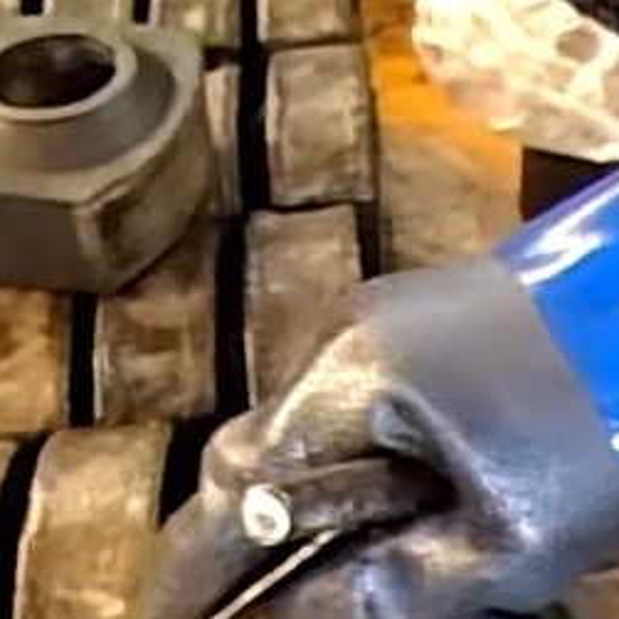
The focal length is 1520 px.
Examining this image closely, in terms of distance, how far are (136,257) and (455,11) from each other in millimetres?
344

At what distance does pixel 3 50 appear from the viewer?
0.864 m

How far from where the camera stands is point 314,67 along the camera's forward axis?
987mm

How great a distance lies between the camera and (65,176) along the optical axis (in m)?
0.767

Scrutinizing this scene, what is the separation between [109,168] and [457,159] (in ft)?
1.714

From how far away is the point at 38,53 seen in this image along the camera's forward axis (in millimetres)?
860

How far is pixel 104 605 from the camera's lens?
2.092 feet

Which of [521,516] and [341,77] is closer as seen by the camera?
[521,516]

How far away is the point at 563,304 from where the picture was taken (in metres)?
0.325

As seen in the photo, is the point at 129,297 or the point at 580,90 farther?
the point at 580,90

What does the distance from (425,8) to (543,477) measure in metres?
0.771

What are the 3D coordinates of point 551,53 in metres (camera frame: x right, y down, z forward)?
(0.156, -0.164, 0.998)

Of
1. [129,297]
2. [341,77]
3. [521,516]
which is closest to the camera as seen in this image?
[521,516]

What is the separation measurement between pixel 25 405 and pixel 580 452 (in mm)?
490

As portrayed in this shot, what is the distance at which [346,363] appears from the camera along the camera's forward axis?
32.6cm

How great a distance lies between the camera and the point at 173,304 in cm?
78.6

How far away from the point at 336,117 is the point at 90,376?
0.234m

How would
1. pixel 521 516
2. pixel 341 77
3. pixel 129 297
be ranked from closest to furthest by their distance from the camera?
pixel 521 516 → pixel 129 297 → pixel 341 77

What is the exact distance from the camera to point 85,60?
2.836 feet

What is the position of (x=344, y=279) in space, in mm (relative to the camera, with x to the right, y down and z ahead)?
(18, -15, 812)

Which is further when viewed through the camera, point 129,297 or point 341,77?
point 341,77

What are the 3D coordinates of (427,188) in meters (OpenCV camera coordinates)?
(0.094, -0.095, 1.216)
